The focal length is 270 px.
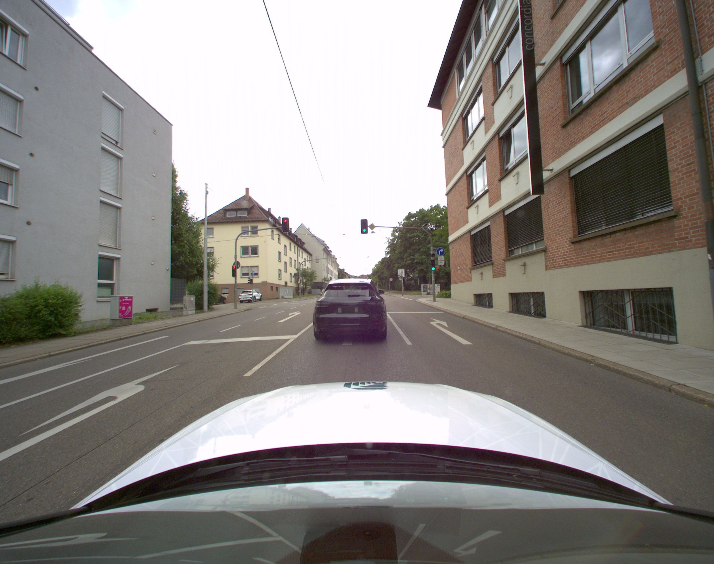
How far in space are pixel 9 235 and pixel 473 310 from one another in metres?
18.8

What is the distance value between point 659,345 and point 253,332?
33.9ft

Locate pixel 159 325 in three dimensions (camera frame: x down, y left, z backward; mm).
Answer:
(1924, 8740, -11548)

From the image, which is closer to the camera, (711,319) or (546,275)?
(711,319)

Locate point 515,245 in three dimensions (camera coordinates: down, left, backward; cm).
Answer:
(-150, -664, -1156)

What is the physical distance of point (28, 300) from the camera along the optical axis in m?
8.12

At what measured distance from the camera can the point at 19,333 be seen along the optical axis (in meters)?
8.01

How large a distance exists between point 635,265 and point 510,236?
5.91 meters

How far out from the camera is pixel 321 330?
6.98 m

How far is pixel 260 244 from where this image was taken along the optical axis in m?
37.8

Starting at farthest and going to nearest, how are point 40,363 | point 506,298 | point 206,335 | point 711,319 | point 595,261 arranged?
point 506,298, point 206,335, point 595,261, point 40,363, point 711,319

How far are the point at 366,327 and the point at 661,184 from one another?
7.22 m

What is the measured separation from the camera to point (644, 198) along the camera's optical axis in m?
6.20

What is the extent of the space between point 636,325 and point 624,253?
1.76 meters

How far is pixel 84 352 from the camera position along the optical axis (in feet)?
24.0

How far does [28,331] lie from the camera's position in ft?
26.8

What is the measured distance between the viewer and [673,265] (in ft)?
18.2

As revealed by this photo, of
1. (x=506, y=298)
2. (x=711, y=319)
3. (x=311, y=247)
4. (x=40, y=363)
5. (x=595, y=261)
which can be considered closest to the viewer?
(x=711, y=319)

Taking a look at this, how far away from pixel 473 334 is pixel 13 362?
1151 cm

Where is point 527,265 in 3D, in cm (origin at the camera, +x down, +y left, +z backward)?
(-59, -649, -1051)

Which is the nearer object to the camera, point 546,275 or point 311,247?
point 546,275

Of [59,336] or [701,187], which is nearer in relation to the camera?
[701,187]

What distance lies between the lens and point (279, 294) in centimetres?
3825
